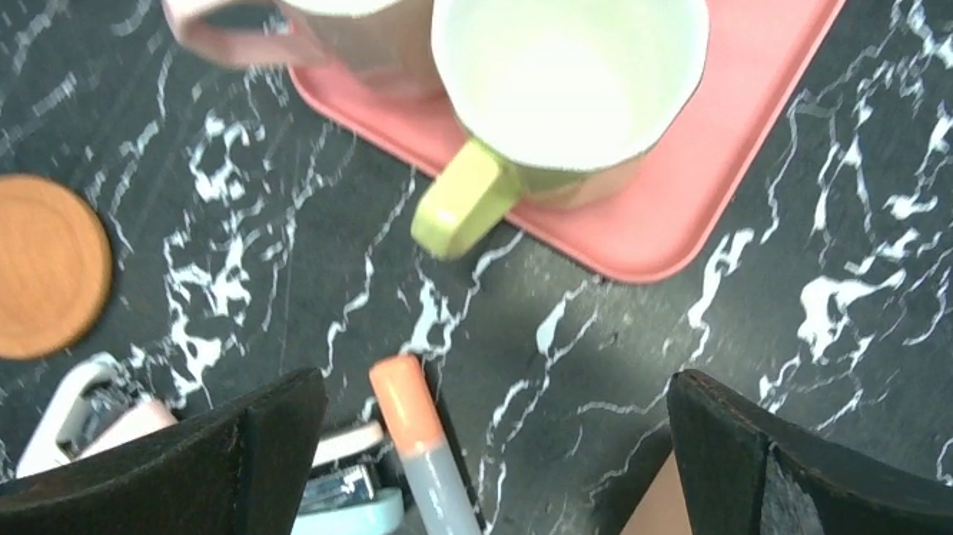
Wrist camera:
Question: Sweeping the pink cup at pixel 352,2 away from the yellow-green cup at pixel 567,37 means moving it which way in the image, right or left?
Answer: left

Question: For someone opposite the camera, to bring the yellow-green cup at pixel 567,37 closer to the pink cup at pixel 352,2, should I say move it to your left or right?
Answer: right

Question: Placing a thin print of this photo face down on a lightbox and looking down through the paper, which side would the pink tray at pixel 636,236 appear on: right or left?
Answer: left

